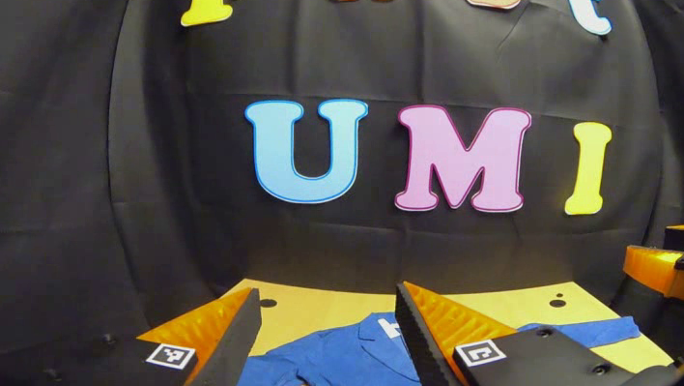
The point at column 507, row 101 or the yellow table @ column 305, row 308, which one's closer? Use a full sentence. The yellow table @ column 305, row 308 and the point at column 507, row 101 differ in depth, and the closer of them is the point at column 507, row 101.
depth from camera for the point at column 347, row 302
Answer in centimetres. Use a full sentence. Seen from the camera, the point at column 347, row 302 lies at a depth of 84.2 centimetres.
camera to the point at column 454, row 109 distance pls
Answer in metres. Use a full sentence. In this image, the depth of the point at column 454, row 109 is roughly 0.733 metres.
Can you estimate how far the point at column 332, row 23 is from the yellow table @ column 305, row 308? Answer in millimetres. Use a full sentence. The estimated distance from the point at column 332, row 23 to the yellow table @ column 305, row 308 is 891 millimetres.
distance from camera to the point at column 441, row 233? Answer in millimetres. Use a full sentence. In this image, the depth of the point at column 441, row 233 is roughly 832 millimetres.
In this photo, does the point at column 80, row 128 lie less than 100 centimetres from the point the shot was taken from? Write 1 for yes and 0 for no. 1
